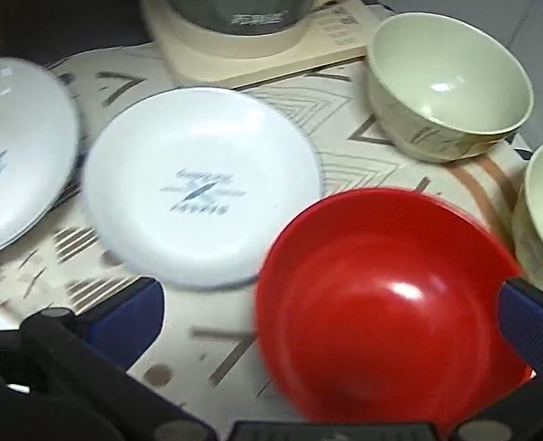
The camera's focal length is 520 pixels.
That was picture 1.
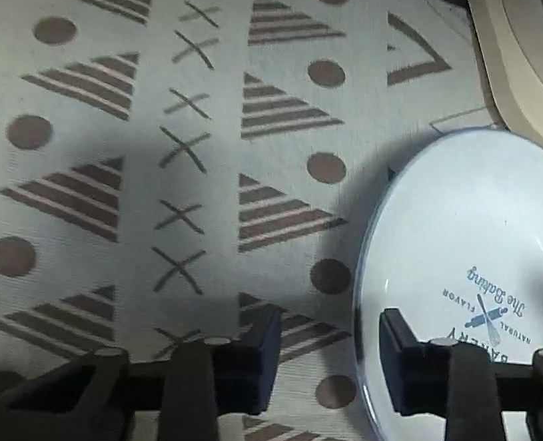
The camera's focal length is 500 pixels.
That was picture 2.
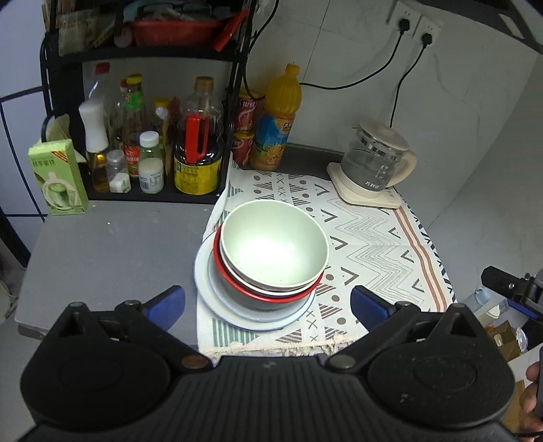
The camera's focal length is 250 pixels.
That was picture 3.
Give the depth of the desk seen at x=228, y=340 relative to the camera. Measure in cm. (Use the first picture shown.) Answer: 33.1 cm
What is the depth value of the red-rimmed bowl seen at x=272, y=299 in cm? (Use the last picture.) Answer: 30.6 cm
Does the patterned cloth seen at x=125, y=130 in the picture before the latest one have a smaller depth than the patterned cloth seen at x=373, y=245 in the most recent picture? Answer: Yes
